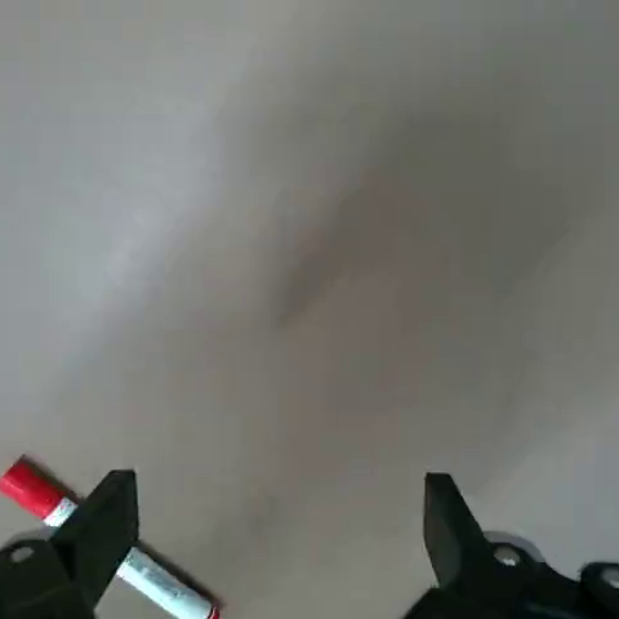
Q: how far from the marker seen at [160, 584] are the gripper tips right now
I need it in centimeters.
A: 16.9 cm
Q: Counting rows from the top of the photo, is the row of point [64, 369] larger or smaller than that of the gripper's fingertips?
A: smaller
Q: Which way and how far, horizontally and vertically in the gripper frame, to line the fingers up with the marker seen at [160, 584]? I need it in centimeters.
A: left 7.6 cm / down 11.1 cm
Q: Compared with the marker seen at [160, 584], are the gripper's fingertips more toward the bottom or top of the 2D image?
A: top
